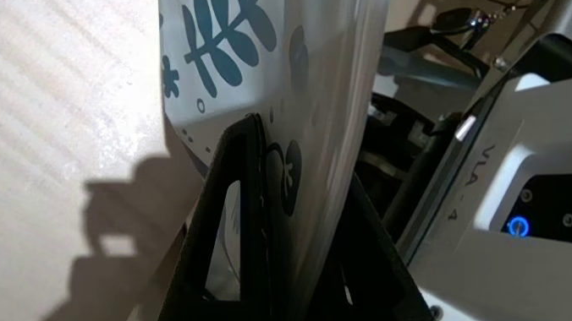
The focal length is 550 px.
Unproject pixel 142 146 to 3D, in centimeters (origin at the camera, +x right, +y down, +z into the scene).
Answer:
(-7.0, -0.7, 26.2)

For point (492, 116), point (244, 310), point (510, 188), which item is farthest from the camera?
point (492, 116)

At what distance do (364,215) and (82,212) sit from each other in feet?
0.636

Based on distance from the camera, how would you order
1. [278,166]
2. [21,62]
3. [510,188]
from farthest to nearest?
1. [510,188]
2. [21,62]
3. [278,166]

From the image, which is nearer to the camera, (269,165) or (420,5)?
(269,165)

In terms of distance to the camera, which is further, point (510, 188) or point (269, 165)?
point (510, 188)

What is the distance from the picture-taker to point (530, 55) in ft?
1.399

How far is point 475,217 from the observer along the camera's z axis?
372 mm

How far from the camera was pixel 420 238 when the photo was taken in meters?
0.422

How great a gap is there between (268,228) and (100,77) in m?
0.188

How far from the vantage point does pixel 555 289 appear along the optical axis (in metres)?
0.267

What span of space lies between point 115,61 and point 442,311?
28.3 cm

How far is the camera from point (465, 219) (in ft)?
1.247

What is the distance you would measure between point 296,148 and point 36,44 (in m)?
0.200

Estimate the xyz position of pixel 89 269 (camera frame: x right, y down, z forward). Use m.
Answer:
(-0.095, 0.053, 0.257)

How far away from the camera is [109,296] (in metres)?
0.260

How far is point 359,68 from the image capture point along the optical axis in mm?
81

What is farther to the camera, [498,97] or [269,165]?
[498,97]

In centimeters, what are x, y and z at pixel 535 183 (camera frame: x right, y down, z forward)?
(18.5, 1.8, 43.3)

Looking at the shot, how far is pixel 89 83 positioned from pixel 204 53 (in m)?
0.137

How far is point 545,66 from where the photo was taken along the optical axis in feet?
1.402

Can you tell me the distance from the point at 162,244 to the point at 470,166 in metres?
0.244

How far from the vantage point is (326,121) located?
0.088 m
